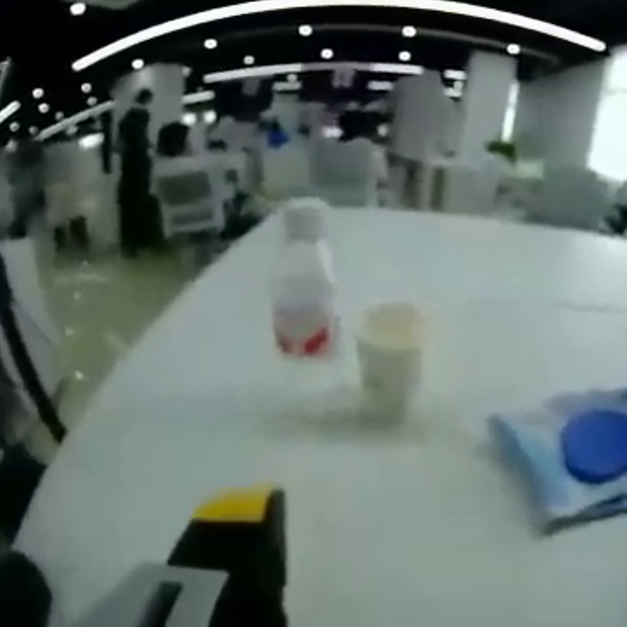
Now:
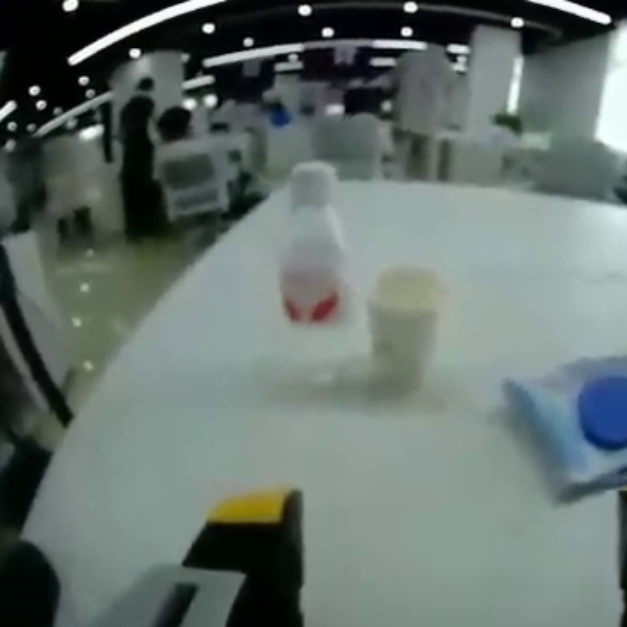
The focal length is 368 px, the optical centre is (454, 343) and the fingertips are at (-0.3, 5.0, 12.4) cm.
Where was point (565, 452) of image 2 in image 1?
[548, 486]
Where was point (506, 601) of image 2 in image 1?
out of view
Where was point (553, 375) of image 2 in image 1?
[539, 409]
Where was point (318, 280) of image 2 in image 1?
[309, 316]
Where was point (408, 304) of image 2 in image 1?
[394, 343]
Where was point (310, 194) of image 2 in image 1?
[303, 229]
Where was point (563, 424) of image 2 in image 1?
[547, 458]
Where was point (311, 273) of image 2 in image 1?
[302, 309]
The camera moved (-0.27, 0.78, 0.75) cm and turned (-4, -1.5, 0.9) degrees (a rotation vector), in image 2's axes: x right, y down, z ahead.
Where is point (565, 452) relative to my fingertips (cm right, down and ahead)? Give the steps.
In image 1: (548, 486)
Lens distortion: too large to triangulate
Depth ≈ 24.9 cm
Right of the camera ≈ 8.0 cm
Down from the camera ≈ 7.8 cm
From the fingertips = (right, down, depth) − fingertips = (8.0, 7.8, 24.9) − (-0.3, 5.0, 12.4) = (8.3, 2.8, 12.5) cm
Would closing now pinch that exact spot? no
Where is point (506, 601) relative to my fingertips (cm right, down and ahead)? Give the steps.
In image 1: out of view, so can't triangulate
Depth ≈ 16.9 cm
Right of the camera ≈ 3.0 cm
Down from the camera ≈ 14.6 cm
From the fingertips = (right, down, depth) − fingertips = (3.0, 14.6, 16.9) − (-0.3, 5.0, 12.4) = (3.3, 9.6, 4.5) cm
Would closing now pinch that exact spot? no
